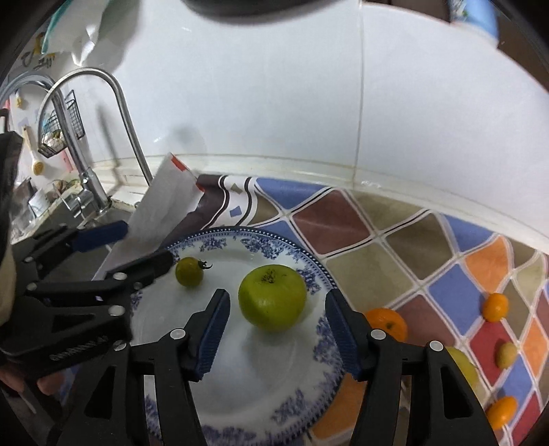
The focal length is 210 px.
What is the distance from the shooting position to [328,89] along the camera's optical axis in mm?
166

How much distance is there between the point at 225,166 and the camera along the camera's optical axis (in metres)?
0.274

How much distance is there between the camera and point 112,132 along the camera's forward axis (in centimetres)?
31.9

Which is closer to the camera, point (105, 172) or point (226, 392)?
point (226, 392)

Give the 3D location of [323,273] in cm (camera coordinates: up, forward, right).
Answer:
(-3.3, 18.1, 4.0)

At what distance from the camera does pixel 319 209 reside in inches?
8.97

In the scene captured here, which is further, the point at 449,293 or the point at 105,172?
the point at 105,172

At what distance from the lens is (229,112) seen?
8.73 inches

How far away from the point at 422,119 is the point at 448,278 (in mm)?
167

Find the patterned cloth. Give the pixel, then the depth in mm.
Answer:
(360, 240), 220 mm

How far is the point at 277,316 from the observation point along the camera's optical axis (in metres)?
0.131

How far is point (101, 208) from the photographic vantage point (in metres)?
0.351

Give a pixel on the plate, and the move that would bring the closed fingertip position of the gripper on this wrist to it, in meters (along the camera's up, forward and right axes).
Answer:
[319,274], offset (0.002, 0.051, 0.036)

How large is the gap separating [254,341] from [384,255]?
0.505 ft

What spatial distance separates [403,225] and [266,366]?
0.622ft

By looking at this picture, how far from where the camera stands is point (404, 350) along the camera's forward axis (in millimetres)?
66

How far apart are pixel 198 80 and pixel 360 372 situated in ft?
1.010

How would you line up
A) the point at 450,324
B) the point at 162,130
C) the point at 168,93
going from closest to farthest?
the point at 450,324 < the point at 168,93 < the point at 162,130

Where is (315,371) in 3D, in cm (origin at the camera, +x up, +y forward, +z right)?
(-9.4, 12.4, 2.7)
